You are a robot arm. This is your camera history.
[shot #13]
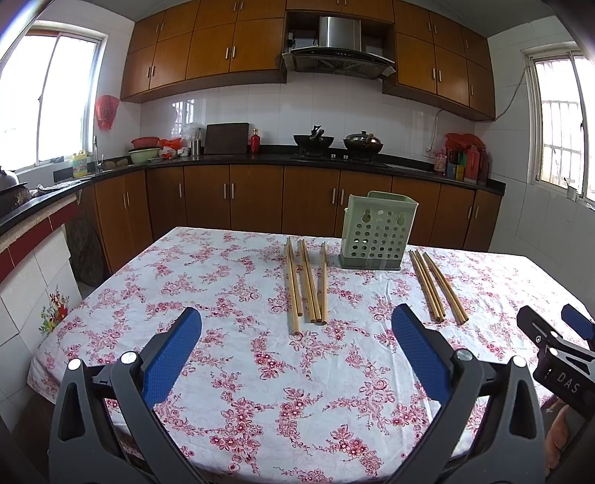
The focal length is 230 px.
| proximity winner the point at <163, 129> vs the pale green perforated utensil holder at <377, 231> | the pale green perforated utensil holder at <377, 231> |
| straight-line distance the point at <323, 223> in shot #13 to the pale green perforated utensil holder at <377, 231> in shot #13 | 1.22 m |
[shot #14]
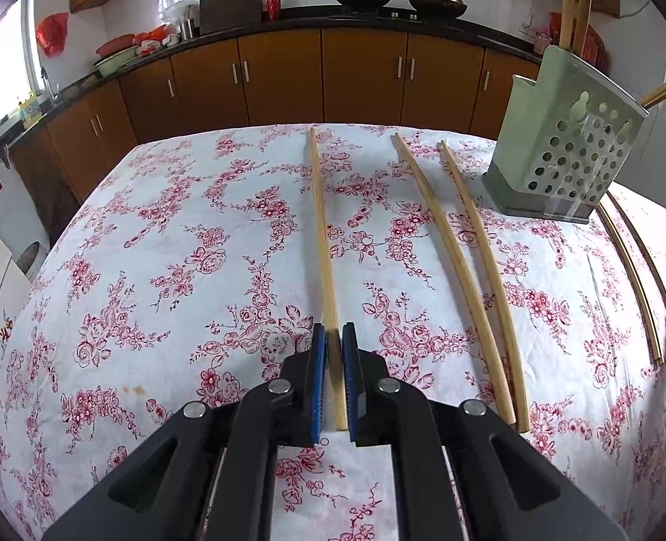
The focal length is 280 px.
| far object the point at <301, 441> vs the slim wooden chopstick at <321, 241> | the slim wooden chopstick at <321, 241> |
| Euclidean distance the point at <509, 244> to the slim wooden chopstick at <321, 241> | 0.13 m |
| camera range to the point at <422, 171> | 0.22 m |
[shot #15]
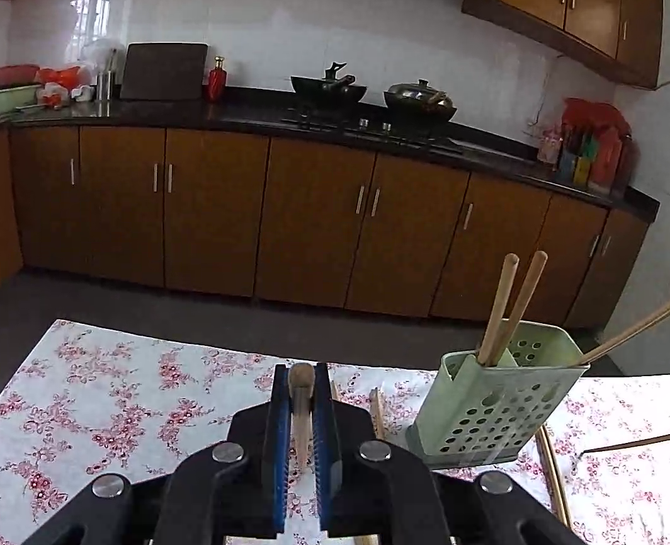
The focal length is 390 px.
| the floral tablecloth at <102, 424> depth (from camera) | 0.30 m |
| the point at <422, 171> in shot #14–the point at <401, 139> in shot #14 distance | 0.05 m |
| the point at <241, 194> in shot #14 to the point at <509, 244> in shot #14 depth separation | 0.03 m |
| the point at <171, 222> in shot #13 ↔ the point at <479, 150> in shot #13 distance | 2.82 m |
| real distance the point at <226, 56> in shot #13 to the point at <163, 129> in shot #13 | 1.06 m |
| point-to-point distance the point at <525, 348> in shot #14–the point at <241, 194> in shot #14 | 0.22 m |
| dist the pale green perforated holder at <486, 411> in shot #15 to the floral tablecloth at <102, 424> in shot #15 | 0.35 m |
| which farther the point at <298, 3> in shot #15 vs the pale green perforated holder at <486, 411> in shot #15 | the point at <298, 3> in shot #15 |
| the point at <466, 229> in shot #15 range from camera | 1.51 m |
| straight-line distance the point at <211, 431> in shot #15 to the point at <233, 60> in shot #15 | 1.78 m |
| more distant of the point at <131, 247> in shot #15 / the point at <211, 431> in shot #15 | the point at <131, 247> in shot #15 |
